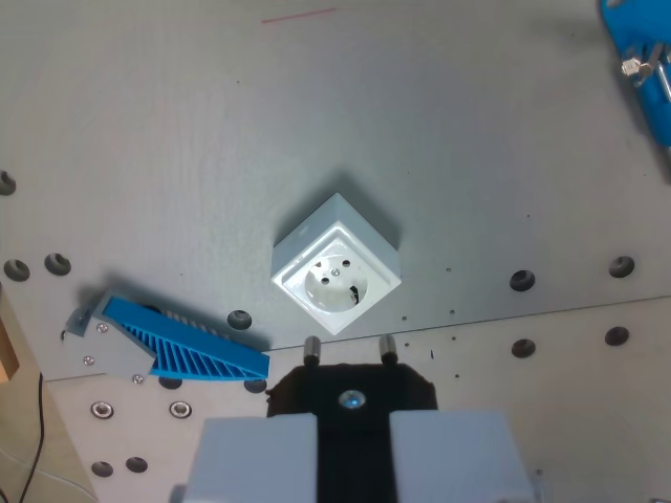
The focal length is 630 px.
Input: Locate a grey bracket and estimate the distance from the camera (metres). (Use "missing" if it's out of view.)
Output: <117, 350>, 0.441 meters
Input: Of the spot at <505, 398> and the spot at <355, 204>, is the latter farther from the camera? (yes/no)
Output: no
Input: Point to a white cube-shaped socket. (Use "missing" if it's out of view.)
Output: <336, 262>
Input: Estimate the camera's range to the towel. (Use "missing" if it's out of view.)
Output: missing
